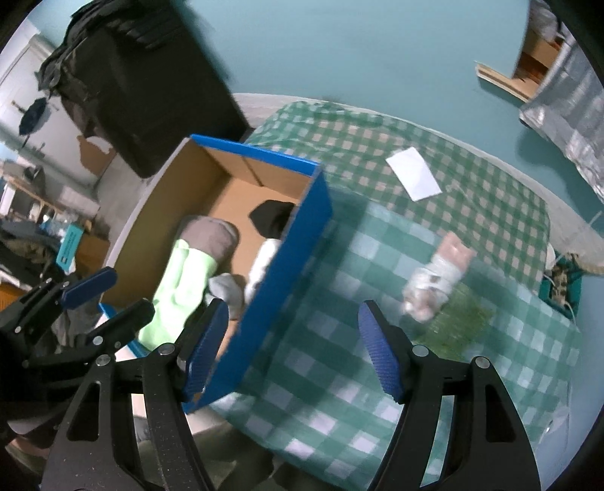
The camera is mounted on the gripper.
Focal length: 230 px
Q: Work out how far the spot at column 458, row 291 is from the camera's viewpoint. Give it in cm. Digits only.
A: 23.3
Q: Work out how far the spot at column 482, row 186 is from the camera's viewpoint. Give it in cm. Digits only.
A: 57.4
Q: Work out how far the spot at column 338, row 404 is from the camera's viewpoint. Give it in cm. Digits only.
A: 24.8
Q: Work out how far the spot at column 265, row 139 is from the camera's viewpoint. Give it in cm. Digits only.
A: 84.5
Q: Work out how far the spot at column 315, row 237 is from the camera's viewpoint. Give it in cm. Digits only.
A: 30.9
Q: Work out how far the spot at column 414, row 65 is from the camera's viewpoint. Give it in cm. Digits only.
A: 44.5
